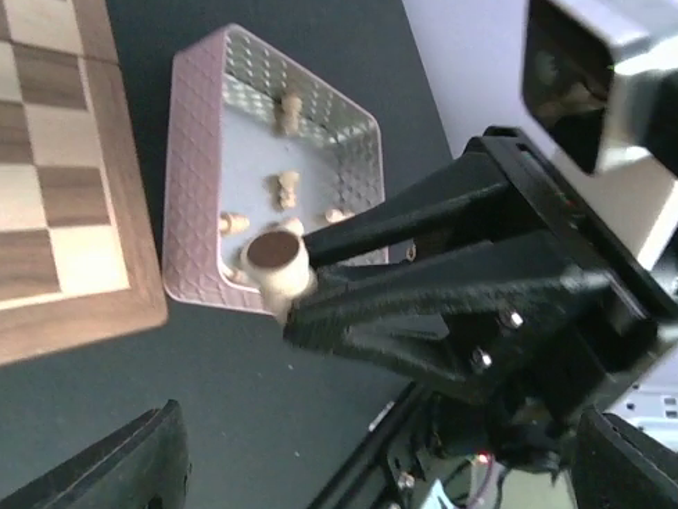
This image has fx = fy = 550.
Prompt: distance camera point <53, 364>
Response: About 10.7 inches.

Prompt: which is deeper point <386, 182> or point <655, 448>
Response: Point <386, 182>.

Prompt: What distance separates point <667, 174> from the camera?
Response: About 5.6 inches.

